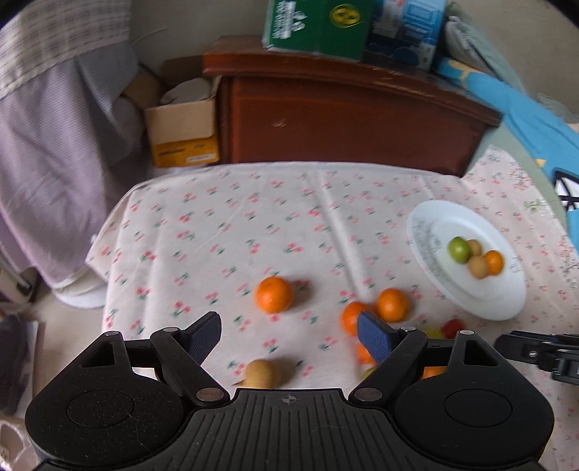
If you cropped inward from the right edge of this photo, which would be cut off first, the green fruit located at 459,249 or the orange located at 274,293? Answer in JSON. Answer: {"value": "the green fruit"}
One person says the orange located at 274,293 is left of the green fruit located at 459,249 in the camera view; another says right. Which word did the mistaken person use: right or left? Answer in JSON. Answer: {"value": "right"}
